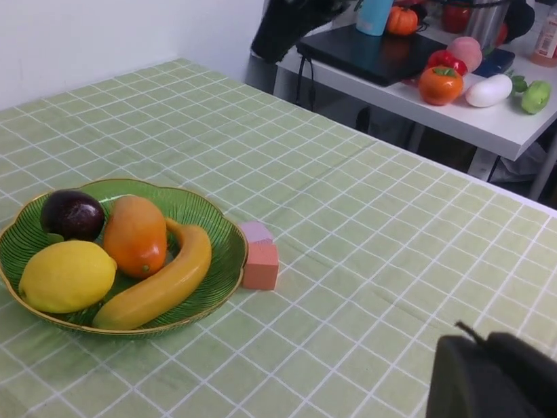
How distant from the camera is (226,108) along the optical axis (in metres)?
1.049

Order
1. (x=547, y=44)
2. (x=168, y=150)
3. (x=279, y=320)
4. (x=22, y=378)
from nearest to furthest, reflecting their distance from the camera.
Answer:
(x=22, y=378) < (x=279, y=320) < (x=168, y=150) < (x=547, y=44)

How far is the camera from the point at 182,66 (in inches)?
46.14

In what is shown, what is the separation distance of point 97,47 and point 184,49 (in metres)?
0.225

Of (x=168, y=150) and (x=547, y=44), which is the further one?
(x=547, y=44)

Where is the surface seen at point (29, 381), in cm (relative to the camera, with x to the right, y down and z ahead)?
(-21.3, 14.7, 51.1)

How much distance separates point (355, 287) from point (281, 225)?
0.133m

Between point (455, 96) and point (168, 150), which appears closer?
point (168, 150)

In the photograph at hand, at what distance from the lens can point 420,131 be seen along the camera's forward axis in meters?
1.274

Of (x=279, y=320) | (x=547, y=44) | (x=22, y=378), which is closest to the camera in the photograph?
(x=22, y=378)

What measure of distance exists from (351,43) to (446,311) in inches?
33.39

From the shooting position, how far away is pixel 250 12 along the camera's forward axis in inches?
52.02

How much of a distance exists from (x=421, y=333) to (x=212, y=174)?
0.365 meters

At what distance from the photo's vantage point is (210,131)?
0.969m

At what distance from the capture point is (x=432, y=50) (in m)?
1.449

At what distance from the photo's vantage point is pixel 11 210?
709 millimetres

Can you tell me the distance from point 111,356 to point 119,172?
0.334 m

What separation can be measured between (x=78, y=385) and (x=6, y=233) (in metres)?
0.184

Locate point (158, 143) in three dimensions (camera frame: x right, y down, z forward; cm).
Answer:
(-18.0, -9.8, 91.0)

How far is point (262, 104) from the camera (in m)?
1.082

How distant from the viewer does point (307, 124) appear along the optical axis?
40.99 inches

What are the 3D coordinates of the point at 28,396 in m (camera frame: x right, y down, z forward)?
(-0.208, 0.157, 0.498)

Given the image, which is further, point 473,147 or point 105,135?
point 473,147
